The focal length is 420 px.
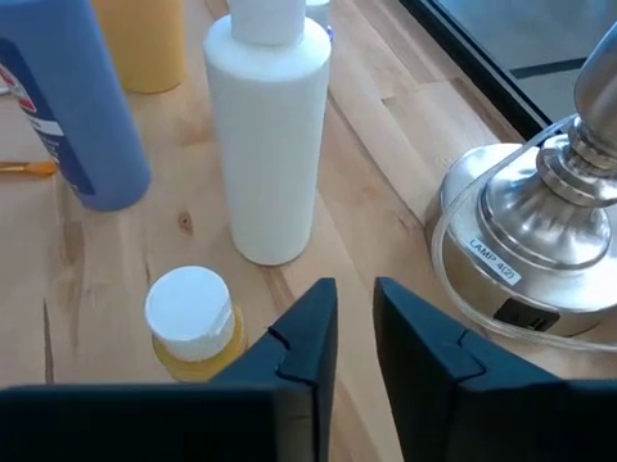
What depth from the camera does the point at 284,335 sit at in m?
0.073

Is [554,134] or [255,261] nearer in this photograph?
[554,134]

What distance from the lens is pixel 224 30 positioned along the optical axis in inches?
6.16

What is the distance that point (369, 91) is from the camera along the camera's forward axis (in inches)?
14.22

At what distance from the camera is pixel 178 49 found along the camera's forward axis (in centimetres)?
33.3

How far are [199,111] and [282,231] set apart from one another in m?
0.158

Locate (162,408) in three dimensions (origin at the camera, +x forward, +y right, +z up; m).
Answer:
(0.034, -0.012, -0.014)

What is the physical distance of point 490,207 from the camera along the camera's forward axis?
0.788 ft

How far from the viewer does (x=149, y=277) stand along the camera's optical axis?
250 millimetres

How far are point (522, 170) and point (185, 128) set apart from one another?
23.7 cm

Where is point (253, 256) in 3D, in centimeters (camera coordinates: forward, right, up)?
(25.2, -3.2, -1.5)

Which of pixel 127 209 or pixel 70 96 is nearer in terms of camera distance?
pixel 70 96

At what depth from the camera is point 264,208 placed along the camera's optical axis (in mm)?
213

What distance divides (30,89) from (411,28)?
35.8 centimetres

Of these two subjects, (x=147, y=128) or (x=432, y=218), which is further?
(x=147, y=128)

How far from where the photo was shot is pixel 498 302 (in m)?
0.227

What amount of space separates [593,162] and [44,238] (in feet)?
1.010

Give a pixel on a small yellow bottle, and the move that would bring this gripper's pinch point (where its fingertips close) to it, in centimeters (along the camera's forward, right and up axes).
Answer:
(189, 320), offset (2.4, -5.2, -1.0)
